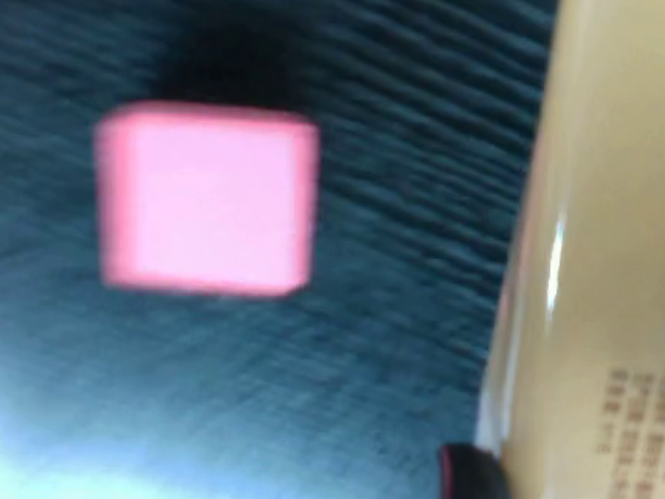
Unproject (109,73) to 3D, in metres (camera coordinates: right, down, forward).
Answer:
(-0.052, -0.041, 0.219)

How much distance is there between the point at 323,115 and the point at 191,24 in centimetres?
3.8

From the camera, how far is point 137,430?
0.821 ft

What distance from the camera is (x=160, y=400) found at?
0.813 ft

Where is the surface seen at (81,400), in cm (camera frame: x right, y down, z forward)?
(-6.7, 4.0, 24.6)

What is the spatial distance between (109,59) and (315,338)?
0.087 metres

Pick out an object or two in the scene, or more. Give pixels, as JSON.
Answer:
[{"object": "packet", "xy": [662, 262]}]

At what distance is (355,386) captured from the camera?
0.820ft

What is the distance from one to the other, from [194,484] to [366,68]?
4.80 inches

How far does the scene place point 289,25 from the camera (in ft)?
0.720

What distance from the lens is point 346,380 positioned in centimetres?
24.9

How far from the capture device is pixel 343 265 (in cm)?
23.9

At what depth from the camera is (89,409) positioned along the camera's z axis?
0.812 feet

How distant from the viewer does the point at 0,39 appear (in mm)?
214

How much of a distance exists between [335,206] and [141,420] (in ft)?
0.258
